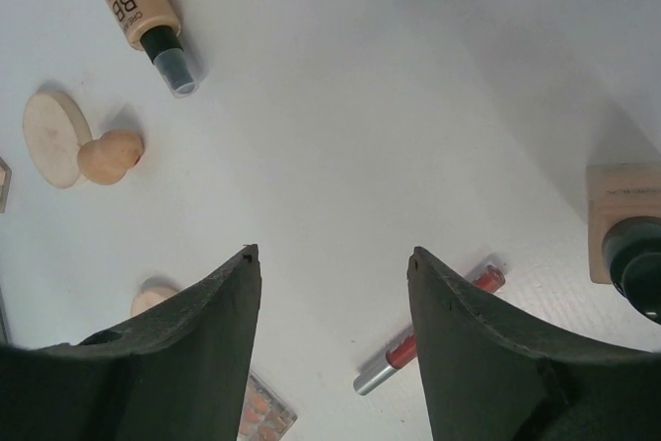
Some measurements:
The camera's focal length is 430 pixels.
Which direction on screen, down or up, brings the tan bottle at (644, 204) to the round powder disc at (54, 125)? Format: JSON
Answer:
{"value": "up"}
Gripper needs clearance from the round powder disc. Right or left? Format: JSON
Answer:
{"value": "right"}
Imagine the robot picked up the round powder disc and placed it at the tan bottle. Would it have moved the object closer to the camera or farther from the camera? Format: JSON
Answer:
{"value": "closer"}
Which way along the image's horizontal axis does the tan bottle need to go to meet the round powder disc? Reply with left or right. Format: JSON
Answer:
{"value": "left"}
